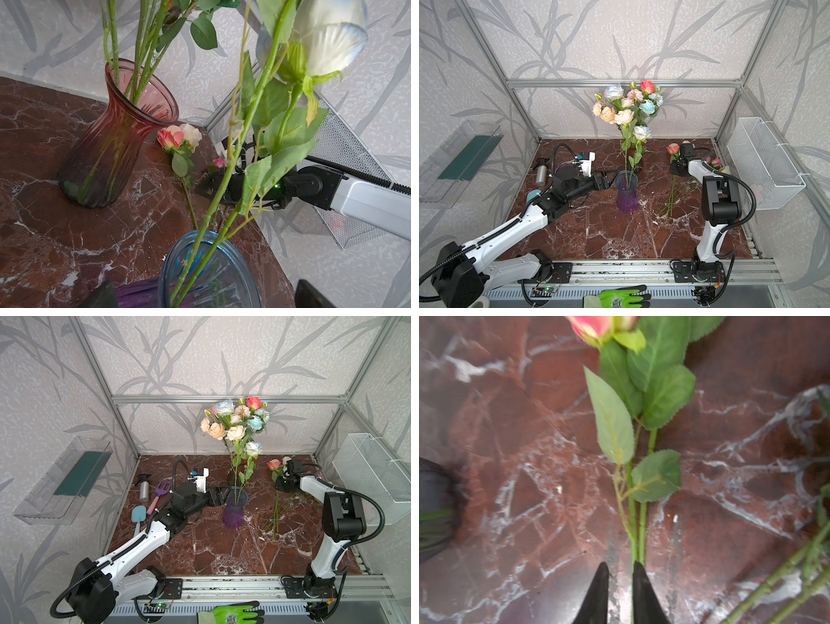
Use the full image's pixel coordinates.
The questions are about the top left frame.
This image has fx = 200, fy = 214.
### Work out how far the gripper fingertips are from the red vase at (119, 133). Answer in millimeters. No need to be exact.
232mm

